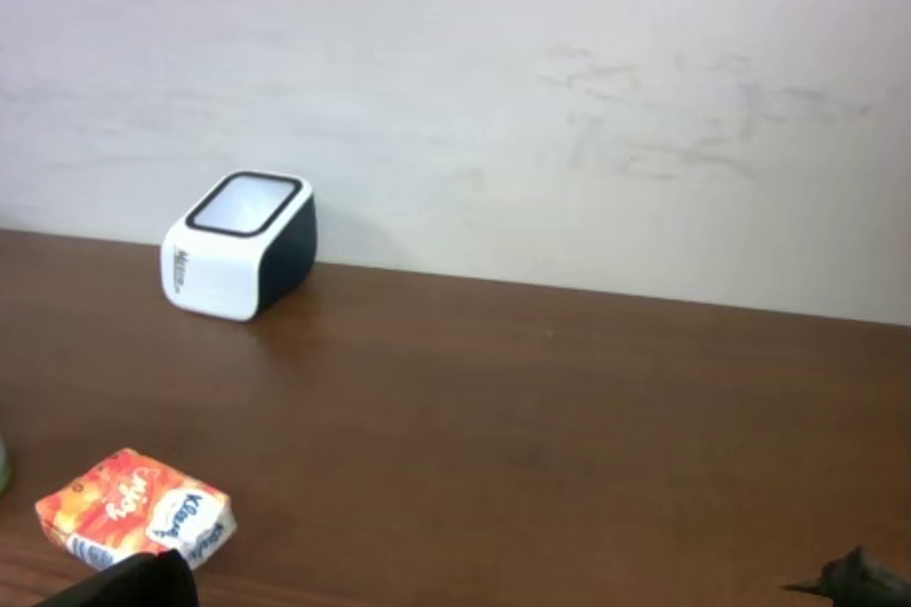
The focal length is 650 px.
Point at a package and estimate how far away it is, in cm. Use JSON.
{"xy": [134, 508], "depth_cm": 29.8}
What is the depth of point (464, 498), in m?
0.361
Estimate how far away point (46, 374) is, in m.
0.438
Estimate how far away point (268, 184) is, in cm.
55.6
